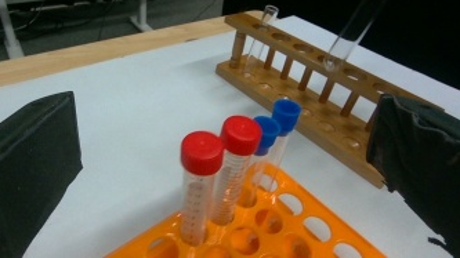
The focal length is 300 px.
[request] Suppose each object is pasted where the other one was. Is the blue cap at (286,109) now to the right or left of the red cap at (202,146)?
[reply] Left
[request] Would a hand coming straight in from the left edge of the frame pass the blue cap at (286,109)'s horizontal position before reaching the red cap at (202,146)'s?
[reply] No
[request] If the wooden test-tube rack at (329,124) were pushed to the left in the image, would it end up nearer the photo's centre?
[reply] Yes
